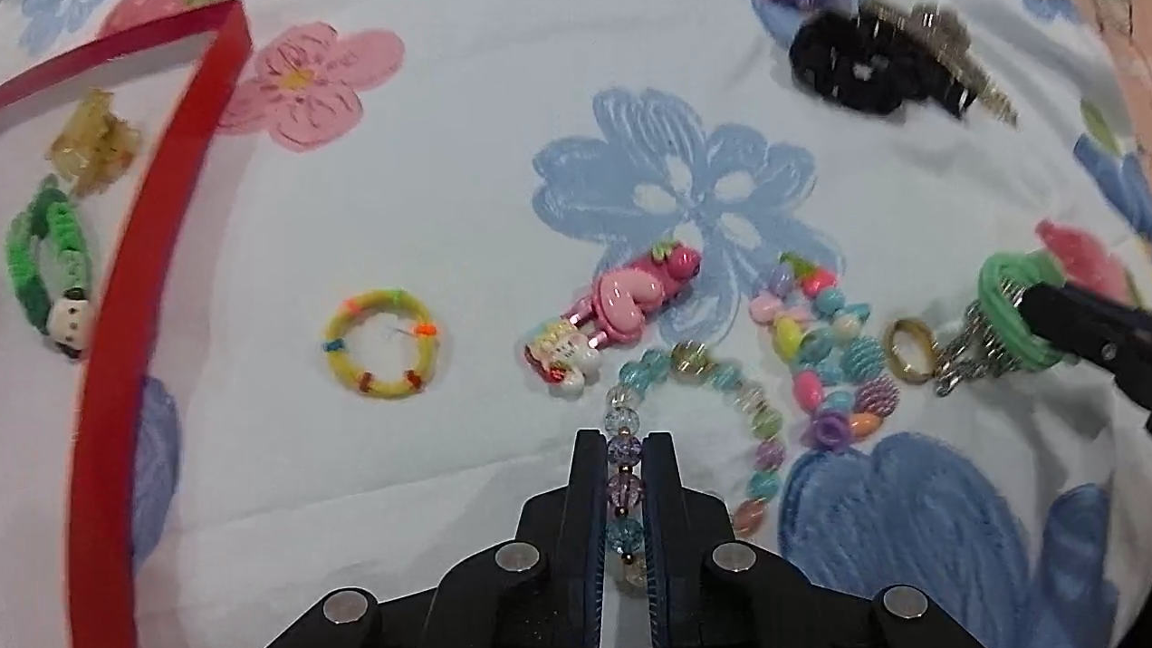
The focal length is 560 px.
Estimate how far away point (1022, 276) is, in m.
0.16
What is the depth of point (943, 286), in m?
0.20
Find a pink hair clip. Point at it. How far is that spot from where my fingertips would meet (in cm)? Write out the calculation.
Where the fingertips would meet: pixel (620, 454), depth: about 13.1 cm
Pink hair clip: pixel (563, 351), depth: about 14.9 cm
Forward = object depth - fingertip depth = 14.9 - 13.1 = 1.8 cm
Right of the fingertips: about -1.5 cm
Down from the fingertips: about -2.3 cm
Distance = sqrt(forward^2 + right^2 + down^2) = sqrt(1.8^2 + (-1.5)^2 + (-2.3)^2) = 3.3 cm
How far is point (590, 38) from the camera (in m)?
0.22
